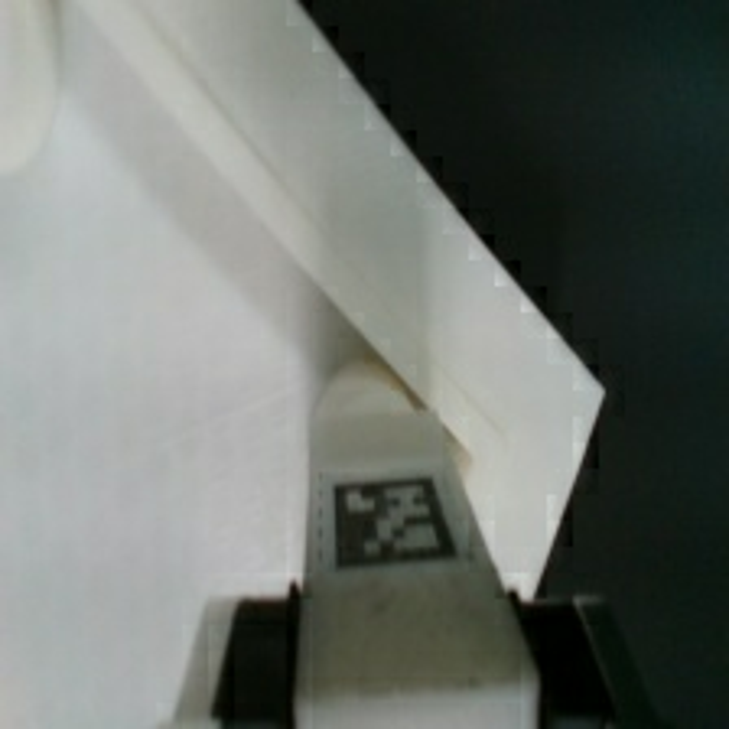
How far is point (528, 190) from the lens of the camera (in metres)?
0.156

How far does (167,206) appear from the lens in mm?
139

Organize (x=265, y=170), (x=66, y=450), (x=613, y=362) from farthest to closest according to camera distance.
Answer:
(x=613, y=362), (x=66, y=450), (x=265, y=170)

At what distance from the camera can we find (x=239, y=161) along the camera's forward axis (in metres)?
0.119

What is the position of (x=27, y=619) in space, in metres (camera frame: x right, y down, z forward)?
(-0.098, 0.042, 0.147)

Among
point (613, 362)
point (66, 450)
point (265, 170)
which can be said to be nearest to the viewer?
point (265, 170)

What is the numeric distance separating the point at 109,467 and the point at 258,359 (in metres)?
0.045

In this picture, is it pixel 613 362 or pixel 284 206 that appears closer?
pixel 284 206

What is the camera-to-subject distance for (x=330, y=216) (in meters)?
0.122

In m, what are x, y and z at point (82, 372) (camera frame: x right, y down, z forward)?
(-0.078, 0.002, 0.141)

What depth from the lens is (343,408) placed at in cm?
13.7

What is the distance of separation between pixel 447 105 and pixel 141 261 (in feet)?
0.293

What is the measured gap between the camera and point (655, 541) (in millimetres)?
177

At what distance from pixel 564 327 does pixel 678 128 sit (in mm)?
50

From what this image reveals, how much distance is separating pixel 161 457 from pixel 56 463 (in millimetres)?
28

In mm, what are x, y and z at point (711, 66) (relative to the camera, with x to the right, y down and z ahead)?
(107, -52, 161)

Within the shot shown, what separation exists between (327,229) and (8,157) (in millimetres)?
83

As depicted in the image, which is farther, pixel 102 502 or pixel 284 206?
pixel 102 502

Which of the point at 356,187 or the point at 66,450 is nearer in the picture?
the point at 356,187

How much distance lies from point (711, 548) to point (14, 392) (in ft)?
0.728

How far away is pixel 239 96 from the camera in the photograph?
0.117m

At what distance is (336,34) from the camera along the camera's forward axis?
0.471 ft

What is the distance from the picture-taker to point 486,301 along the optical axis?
13.0 centimetres
